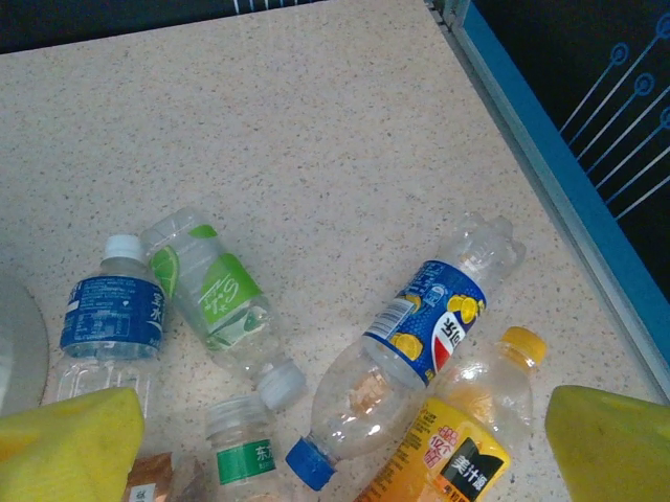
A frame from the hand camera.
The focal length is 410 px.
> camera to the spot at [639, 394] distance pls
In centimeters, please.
31.2 centimeters
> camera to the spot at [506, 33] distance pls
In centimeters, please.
47.4 centimeters
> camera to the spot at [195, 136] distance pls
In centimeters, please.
41.3 centimeters
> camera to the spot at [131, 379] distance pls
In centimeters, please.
28.0 centimeters
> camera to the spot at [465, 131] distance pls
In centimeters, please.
42.0 centimeters
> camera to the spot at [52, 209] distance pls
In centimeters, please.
37.5 centimeters
